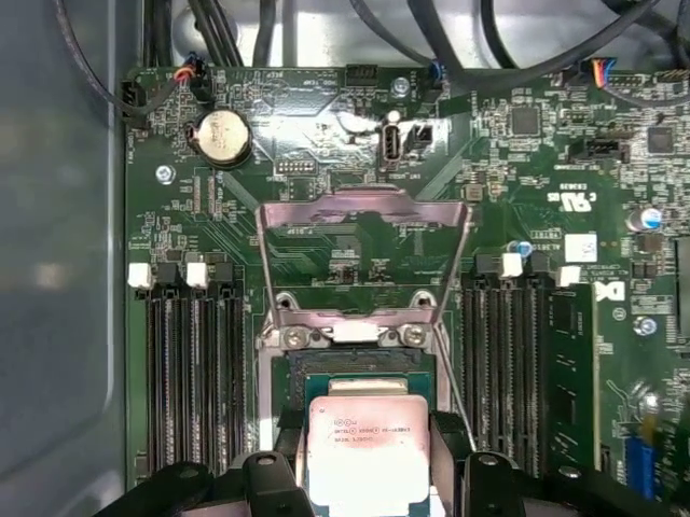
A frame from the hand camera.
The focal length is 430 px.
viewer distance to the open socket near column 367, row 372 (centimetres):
15.9
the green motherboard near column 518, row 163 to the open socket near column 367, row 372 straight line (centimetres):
10.5
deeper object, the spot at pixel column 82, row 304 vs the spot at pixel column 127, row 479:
spot at pixel column 127, row 479
